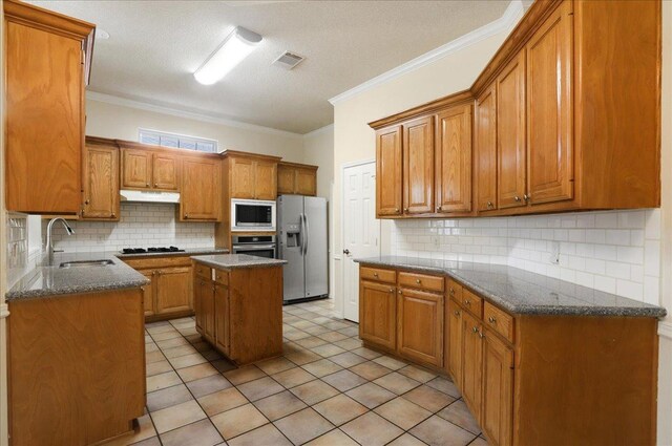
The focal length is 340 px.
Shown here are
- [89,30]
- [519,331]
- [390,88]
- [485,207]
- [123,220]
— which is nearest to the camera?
[519,331]

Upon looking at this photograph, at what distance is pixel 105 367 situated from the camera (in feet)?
6.59

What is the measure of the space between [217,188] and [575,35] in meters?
4.87

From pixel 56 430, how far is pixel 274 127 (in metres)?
5.38

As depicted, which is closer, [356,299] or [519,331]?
[519,331]

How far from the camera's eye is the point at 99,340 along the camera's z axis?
6.54ft

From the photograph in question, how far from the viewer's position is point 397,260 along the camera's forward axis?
136 inches

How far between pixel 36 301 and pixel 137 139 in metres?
3.88

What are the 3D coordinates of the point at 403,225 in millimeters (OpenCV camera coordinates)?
(786, 24, 3945)

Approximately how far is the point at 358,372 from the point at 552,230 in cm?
193

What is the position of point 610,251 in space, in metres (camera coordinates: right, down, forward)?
(1.49, 0.15, 1.85)

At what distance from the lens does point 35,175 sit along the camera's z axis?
1896mm

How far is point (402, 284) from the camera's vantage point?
124 inches

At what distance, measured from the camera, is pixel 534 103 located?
195 centimetres

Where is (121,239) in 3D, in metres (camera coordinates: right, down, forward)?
(-3.10, 0.24, 4.91)

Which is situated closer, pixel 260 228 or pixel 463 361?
pixel 463 361

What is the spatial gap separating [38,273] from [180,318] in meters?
2.46

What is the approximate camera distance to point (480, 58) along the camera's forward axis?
10.8 feet

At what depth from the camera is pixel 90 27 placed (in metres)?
2.04

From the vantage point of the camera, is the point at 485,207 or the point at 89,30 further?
the point at 485,207

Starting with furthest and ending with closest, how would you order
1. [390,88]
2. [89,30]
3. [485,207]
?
[390,88] > [485,207] > [89,30]

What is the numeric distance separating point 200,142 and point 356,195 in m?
2.98

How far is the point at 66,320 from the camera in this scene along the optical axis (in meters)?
1.89
